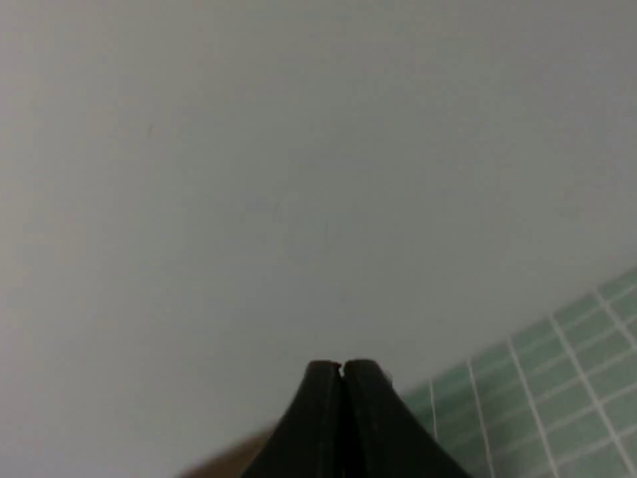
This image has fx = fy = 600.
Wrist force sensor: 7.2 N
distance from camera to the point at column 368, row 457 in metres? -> About 0.08 meters
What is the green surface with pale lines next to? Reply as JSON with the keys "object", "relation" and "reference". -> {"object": "green surface with pale lines", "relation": "next to", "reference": "large plain grey surface"}
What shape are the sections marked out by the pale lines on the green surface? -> Four-sided, like rectangles
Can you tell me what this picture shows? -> A dim, slightly blurry view of a large plain grey surface, with a green surface crossed by pale grid lines at the lower right and the dark tips of a gripper at the bottom.
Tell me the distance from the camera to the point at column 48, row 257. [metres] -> About 0.45 meters
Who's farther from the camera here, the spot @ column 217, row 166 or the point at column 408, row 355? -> The point at column 408, row 355
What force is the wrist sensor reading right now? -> 7.2 N
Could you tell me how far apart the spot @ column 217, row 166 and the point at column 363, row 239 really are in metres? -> About 0.12 meters
